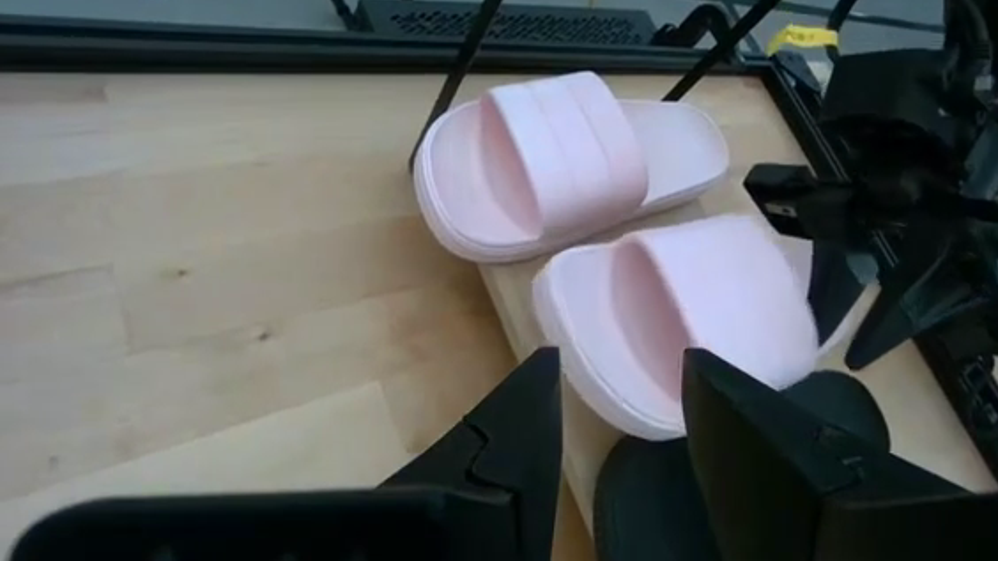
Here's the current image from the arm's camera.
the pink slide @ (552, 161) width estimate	0.093m
